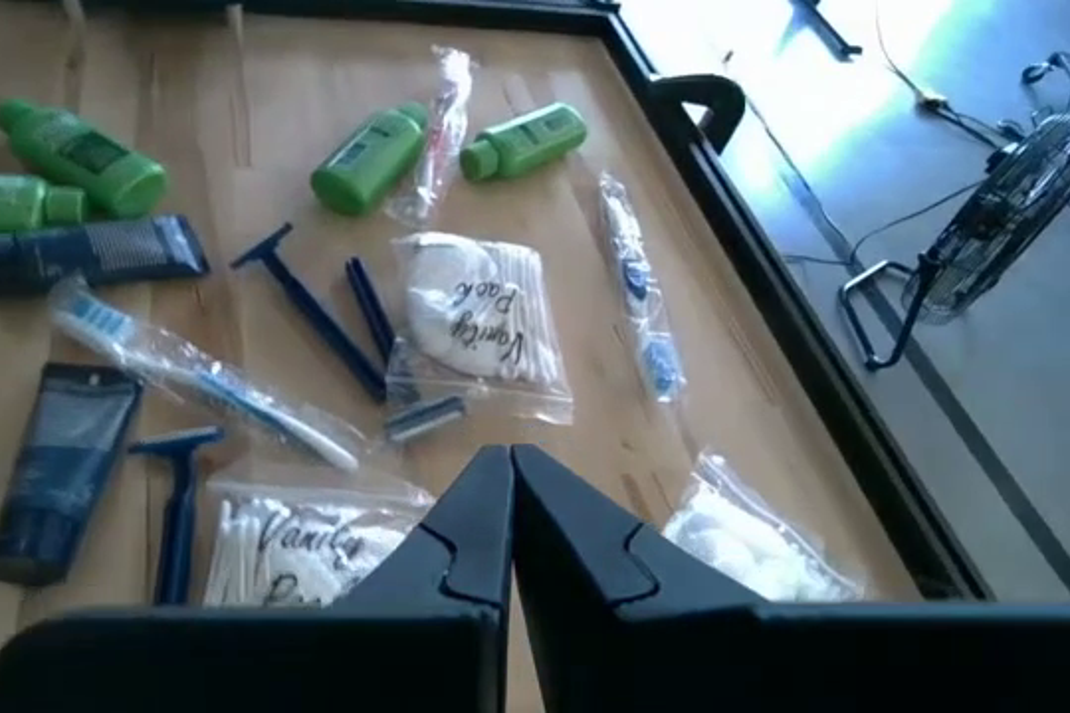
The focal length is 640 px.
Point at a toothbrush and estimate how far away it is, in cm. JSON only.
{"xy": [94, 323], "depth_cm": 30.0}
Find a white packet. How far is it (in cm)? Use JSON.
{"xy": [476, 349], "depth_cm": 33.0}
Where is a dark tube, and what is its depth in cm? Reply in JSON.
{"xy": [90, 395], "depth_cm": 28.7}
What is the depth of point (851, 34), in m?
2.730
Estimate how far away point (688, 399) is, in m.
0.363
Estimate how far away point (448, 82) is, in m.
0.463
